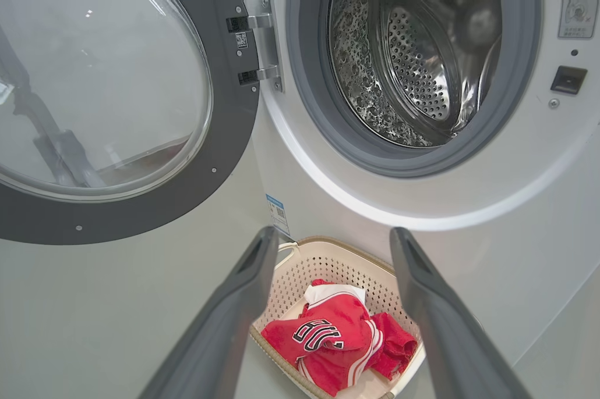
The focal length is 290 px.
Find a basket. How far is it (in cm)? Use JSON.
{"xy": [322, 257], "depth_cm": 54.4}
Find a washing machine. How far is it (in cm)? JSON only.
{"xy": [475, 123], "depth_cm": 28.7}
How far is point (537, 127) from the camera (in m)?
0.254
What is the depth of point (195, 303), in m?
0.589
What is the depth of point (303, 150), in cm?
50.6
